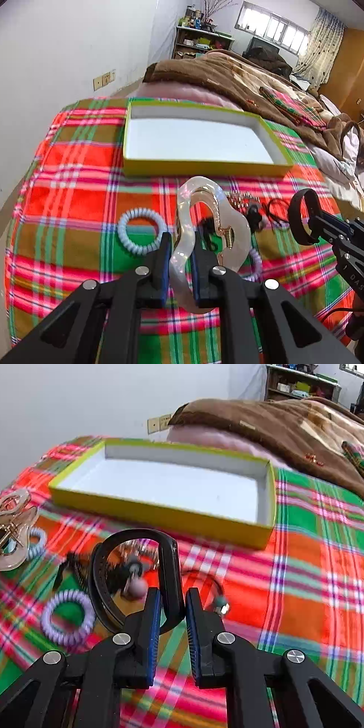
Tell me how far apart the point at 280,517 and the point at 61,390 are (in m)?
0.969

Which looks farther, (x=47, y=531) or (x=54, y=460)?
(x=54, y=460)

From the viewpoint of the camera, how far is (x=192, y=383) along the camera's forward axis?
1.169 m

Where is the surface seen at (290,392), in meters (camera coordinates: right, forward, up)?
(1.089, 1.665, 1.481)

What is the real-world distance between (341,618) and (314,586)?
4.3cm

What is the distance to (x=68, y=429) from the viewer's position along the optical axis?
2.705ft

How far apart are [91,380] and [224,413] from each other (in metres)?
0.700

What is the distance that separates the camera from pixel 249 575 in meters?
0.203

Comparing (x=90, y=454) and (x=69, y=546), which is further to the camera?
(x=90, y=454)

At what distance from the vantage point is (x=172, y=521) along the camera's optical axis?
0.232m

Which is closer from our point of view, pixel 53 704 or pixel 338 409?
pixel 53 704

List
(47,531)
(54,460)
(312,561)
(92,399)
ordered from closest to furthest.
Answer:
(312,561), (47,531), (54,460), (92,399)

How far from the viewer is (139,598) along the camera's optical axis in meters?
0.186

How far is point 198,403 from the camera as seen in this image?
1.732ft

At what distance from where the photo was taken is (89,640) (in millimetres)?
157

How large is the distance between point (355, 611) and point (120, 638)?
0.217m

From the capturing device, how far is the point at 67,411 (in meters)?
0.765

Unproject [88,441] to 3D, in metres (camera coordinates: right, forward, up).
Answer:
(-0.202, 0.423, 0.228)

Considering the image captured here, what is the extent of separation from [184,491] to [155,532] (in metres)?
0.175

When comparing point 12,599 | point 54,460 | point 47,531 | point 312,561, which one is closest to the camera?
point 12,599

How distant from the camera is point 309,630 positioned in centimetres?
16.2

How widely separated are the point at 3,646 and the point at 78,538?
0.143 meters

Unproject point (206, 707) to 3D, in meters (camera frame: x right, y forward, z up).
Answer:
(0.018, 0.129, -0.113)
